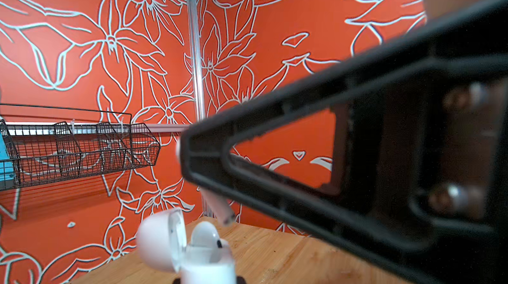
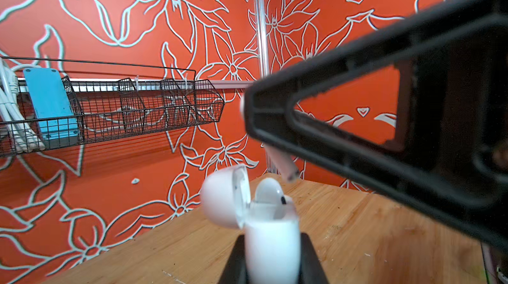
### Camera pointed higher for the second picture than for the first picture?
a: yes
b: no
b

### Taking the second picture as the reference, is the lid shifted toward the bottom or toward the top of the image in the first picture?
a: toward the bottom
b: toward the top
a

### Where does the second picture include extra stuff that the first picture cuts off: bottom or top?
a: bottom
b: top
a

